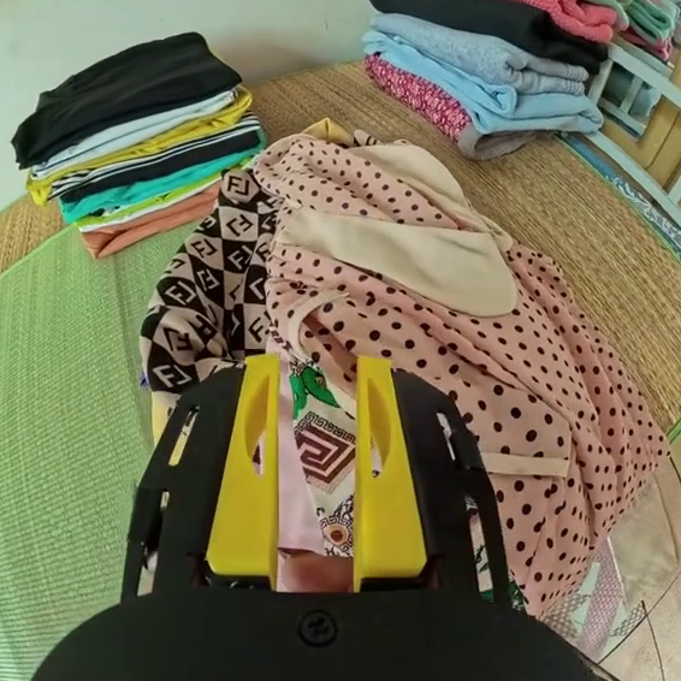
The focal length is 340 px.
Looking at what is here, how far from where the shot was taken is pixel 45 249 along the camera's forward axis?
1.667ft

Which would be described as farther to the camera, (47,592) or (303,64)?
(303,64)

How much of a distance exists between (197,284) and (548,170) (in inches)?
27.28

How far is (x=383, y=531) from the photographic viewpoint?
0.064 meters

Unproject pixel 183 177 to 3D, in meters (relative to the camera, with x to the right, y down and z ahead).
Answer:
(-0.238, -0.258, 0.457)

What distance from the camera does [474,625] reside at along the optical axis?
1.63 inches

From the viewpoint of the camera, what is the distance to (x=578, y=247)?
48.1cm

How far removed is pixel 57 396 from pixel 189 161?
1.303 ft

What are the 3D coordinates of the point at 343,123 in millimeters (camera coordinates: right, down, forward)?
(13, -457, 632)

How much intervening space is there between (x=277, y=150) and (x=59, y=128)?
12.64 inches

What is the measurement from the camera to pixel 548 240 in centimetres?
48.5

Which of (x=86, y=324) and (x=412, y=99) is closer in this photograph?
(x=86, y=324)

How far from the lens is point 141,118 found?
363mm

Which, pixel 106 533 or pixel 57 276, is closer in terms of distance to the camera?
pixel 106 533

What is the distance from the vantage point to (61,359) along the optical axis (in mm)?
392

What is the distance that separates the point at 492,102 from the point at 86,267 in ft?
2.451

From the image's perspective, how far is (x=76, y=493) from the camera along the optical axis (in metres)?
0.304

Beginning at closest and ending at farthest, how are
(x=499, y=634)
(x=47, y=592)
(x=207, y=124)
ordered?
(x=499, y=634)
(x=47, y=592)
(x=207, y=124)

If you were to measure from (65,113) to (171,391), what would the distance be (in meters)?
0.454

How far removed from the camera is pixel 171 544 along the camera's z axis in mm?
56

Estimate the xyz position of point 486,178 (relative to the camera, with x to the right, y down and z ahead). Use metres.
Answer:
(0.269, -0.296, 0.551)

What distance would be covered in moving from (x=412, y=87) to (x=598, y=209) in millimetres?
448

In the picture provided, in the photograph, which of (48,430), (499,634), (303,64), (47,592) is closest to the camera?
(499,634)
